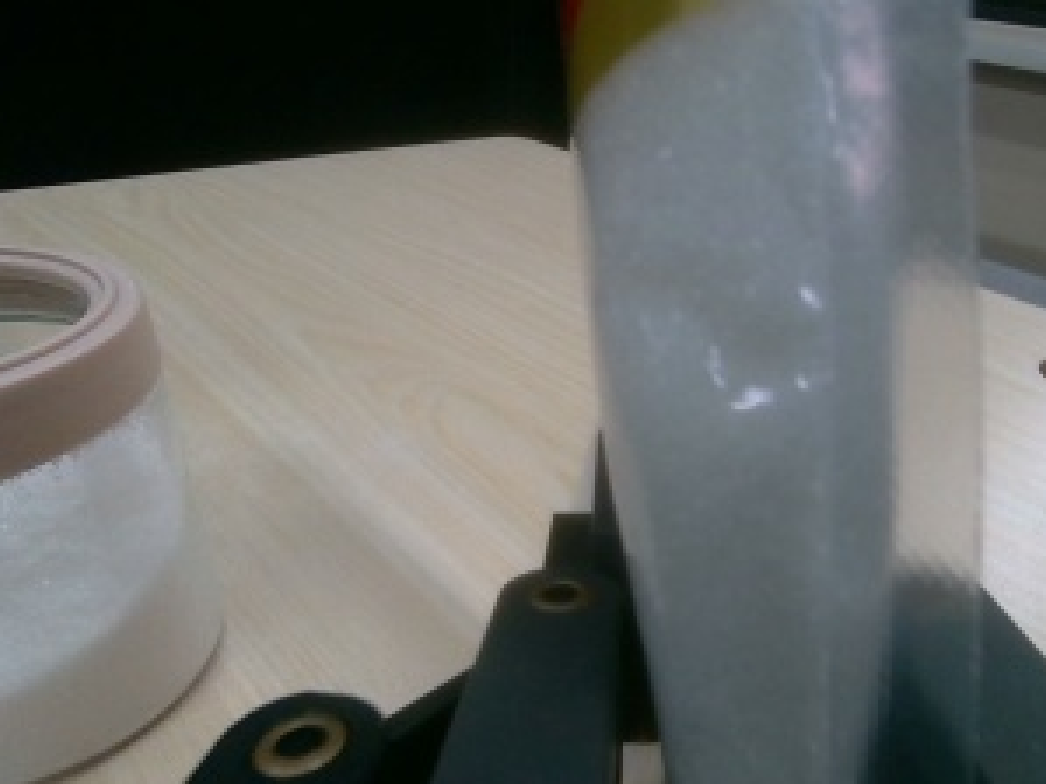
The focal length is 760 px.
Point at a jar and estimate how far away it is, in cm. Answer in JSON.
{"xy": [29, 526], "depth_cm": 13.4}
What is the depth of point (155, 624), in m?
0.166
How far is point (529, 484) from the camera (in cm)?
26.6
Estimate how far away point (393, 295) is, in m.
0.393
